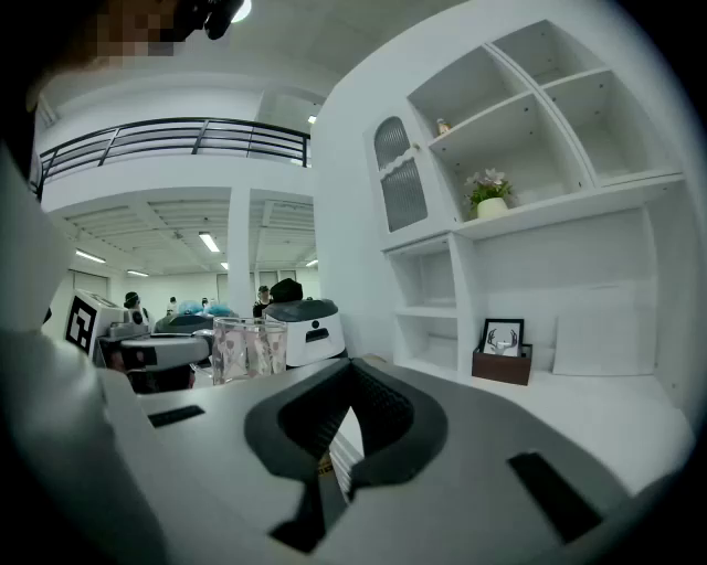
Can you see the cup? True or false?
true
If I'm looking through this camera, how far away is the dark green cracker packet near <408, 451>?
I can't find the dark green cracker packet in this picture.
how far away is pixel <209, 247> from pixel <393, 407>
around 4.14 m
